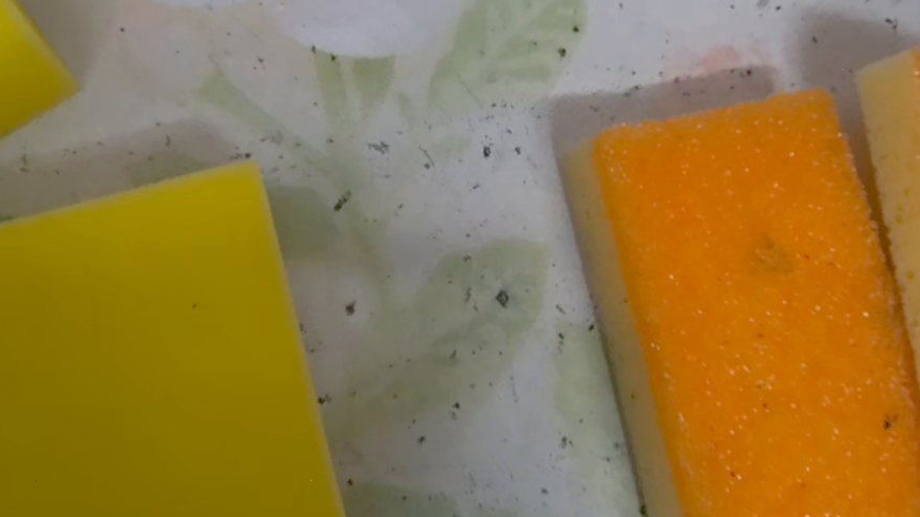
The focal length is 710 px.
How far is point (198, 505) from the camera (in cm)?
12.3
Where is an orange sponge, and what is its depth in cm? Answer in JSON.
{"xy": [744, 291], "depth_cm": 16.5}
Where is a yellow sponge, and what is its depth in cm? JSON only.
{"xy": [76, 384], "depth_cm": 12.2}
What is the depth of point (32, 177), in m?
0.151
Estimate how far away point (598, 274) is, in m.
0.174
